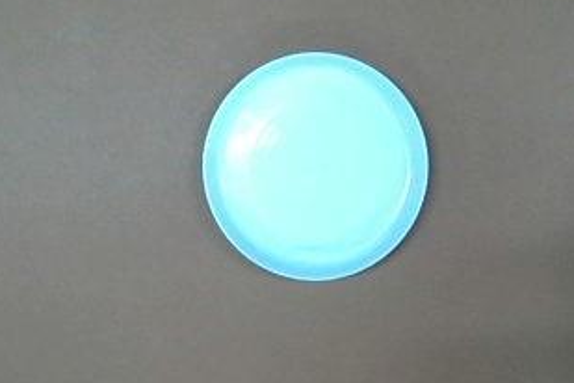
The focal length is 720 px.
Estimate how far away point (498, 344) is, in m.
0.624
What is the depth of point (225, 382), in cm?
63.7
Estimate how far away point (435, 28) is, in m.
0.591
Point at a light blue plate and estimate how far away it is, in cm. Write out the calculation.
Position in the image: (318, 145)
Edge pixels: (315, 52), (315, 279)
Apparent size = 279 − 52 = 227 px
Actual size ≈ 18.6 cm
Depth = focal length × actual size / apparent size = 720 × 18.6 / 227 = 59.0 cm
